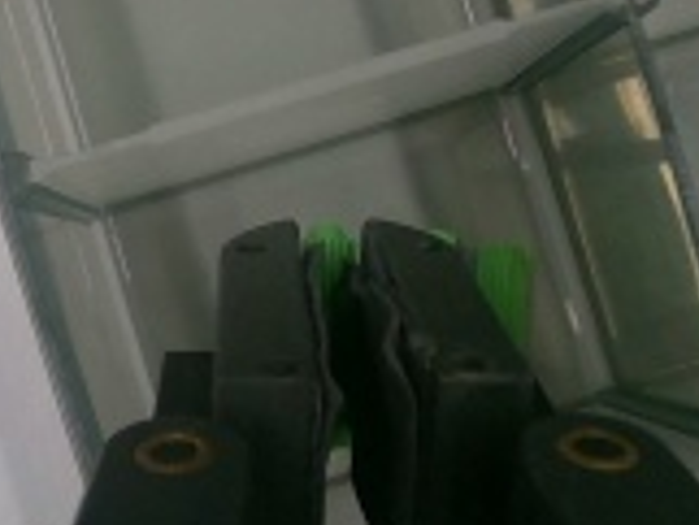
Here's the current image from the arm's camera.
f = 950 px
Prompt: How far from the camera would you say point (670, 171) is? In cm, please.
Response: Roughly 9.8cm.

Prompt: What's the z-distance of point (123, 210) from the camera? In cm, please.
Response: Somewhere near 13.0cm.

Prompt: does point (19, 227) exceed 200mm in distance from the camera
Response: Nope

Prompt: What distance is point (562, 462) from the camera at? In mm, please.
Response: Around 69mm.

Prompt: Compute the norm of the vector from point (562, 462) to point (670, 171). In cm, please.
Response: approx 4.1cm

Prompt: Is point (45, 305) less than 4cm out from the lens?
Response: Nope

